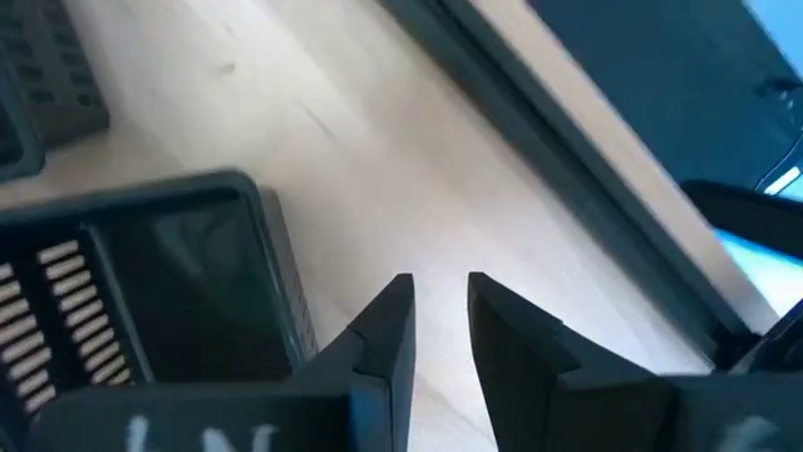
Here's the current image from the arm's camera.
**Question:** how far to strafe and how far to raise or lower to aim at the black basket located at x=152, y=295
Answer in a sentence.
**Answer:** In the plane at right angles to the fingers, the tool must move to align with the black basket located at x=152, y=295 by 12.0 cm left and 3.6 cm down.

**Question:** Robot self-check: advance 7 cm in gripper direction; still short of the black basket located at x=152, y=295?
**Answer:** No

